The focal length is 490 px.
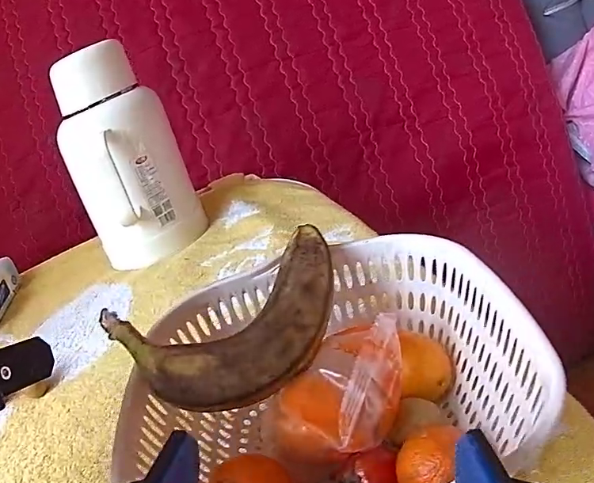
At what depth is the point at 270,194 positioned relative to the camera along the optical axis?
58.5 cm

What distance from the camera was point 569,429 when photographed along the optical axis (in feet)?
0.64

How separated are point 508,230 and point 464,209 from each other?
0.390ft

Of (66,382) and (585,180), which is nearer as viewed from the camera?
(66,382)

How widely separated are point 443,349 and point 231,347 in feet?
0.35

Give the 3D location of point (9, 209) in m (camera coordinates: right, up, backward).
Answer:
(-0.583, 0.085, -0.870)

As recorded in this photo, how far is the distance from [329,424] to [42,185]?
0.90m

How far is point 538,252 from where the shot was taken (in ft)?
3.34

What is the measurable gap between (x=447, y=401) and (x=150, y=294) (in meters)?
0.30

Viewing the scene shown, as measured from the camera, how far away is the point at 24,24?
2.736ft

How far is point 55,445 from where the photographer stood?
0.935ft

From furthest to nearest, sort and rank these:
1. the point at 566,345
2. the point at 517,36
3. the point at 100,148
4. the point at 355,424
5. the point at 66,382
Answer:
the point at 566,345
the point at 517,36
the point at 100,148
the point at 66,382
the point at 355,424

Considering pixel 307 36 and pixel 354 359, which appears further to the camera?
pixel 307 36

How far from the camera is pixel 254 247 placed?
459 millimetres

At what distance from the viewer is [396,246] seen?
0.26 metres

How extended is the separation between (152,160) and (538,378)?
1.415ft

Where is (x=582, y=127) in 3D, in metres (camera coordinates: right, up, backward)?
(0.720, 0.318, -1.076)

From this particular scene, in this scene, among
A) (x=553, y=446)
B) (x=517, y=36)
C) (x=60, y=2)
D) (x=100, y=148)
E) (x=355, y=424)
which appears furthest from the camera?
(x=517, y=36)

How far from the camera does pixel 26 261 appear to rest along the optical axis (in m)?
0.89

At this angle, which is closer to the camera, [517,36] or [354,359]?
[354,359]

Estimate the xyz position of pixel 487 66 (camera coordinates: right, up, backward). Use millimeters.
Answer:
(408, 400, -969)

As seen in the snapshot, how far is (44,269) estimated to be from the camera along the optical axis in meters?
0.59

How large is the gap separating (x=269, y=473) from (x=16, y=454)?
0.23m
